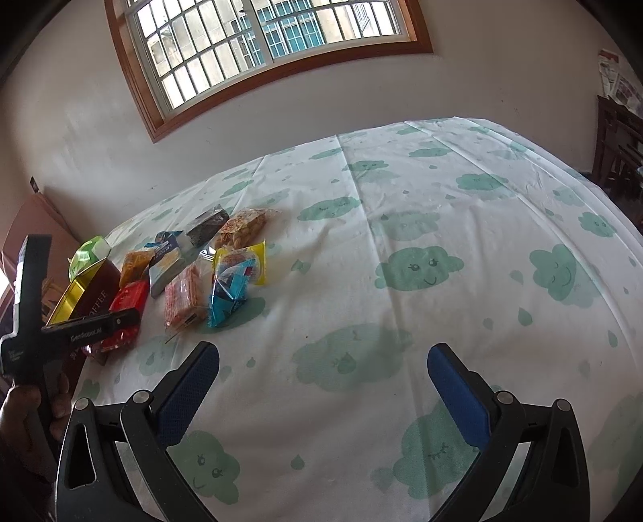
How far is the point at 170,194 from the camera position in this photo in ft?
4.223

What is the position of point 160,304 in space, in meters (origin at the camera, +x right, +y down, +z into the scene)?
(-0.184, 0.036, 0.236)

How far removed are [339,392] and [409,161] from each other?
31.8 cm

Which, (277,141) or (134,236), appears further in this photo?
(277,141)

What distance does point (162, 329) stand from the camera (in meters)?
0.204

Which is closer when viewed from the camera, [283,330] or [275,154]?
[283,330]

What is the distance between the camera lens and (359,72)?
845mm

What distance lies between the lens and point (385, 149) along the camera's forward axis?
14.58 inches

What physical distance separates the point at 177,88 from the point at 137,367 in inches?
64.84

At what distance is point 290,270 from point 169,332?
5.25 inches

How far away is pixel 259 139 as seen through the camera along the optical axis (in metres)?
1.088

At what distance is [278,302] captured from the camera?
0.189m

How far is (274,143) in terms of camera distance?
1101 millimetres

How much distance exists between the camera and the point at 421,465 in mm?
84

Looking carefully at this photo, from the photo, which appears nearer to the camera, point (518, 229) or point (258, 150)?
point (518, 229)

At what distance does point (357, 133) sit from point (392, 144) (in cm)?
14.7

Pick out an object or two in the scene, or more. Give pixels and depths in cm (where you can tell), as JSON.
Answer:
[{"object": "cardboard box", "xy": [92, 292]}, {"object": "tablecloth", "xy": [442, 240], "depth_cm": 18.7}]

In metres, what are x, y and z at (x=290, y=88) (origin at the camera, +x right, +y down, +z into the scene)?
(-0.149, -0.853, 0.911)
